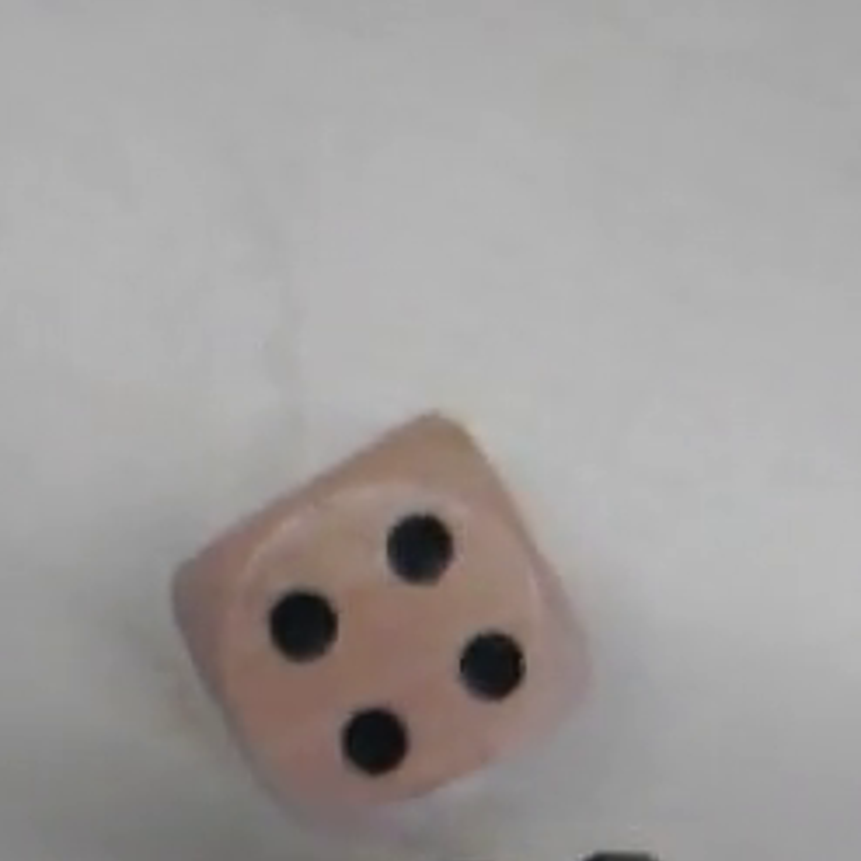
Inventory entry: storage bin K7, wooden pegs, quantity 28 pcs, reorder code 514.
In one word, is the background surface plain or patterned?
Plain
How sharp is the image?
The image is rather soft and slightly blurry, with little fine detail.
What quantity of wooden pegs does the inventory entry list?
The entry lists 28 pcs of wooden pegs.
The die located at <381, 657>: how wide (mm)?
A grasp on the die located at <381, 657> requires a jaw opening of about 29 mm.
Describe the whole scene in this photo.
A single pinkish-tan die with rounded corners rests on a plain, pale grey-white surface, its upper face showing four black pips. A small part of something dark pokes in at the bottom edge, and the rest of the view is empty.
